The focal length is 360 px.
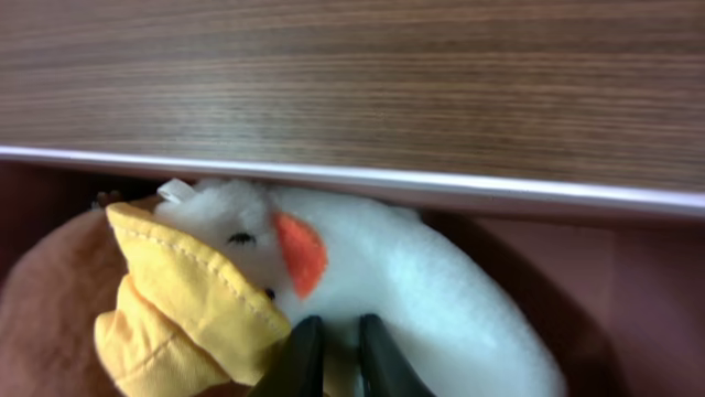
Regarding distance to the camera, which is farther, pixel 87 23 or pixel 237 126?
pixel 87 23

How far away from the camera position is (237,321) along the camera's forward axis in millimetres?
86

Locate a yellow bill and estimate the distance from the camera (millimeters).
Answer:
(193,281), 88 millimeters

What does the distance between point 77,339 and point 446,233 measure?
13.1cm

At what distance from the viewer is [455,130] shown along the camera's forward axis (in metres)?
0.14

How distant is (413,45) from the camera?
0.15m

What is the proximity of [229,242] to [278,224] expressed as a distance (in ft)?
0.05

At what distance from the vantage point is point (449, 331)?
0.10m

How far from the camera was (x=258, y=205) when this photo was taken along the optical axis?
0.384 ft

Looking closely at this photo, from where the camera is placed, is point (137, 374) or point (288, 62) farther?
point (288, 62)

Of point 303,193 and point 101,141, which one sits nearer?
point 303,193

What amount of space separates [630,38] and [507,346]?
0.12 m

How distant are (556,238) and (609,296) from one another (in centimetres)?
2.6

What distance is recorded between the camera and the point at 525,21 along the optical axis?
0.14 meters

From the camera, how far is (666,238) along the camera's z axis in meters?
0.12

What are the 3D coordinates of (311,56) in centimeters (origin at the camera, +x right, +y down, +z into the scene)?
(-1.8, -6.4, 16.4)

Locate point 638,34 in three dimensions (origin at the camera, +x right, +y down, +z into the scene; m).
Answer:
(0.105, -0.059, 0.129)

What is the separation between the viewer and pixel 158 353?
8.8cm
